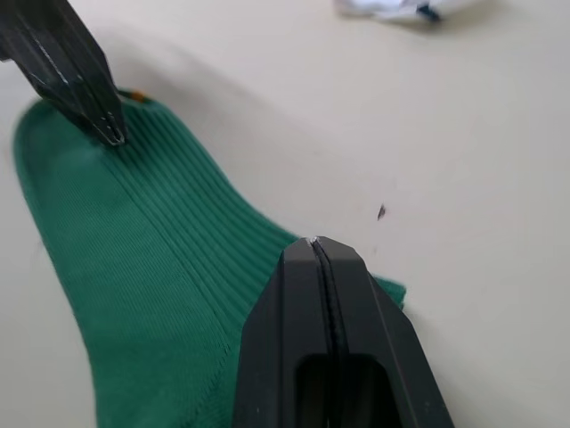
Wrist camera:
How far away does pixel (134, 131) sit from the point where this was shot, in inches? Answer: Looks like 6.7 inches.
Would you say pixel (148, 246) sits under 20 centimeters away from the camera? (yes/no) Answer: yes
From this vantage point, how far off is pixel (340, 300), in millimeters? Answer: 66 millimeters, roughly.
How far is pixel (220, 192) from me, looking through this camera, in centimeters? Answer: I'd say 14.4 centimeters.
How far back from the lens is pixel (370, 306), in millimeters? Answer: About 65 millimeters from the camera.
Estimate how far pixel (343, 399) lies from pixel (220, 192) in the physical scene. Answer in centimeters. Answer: Best guess: 9.9 centimeters.
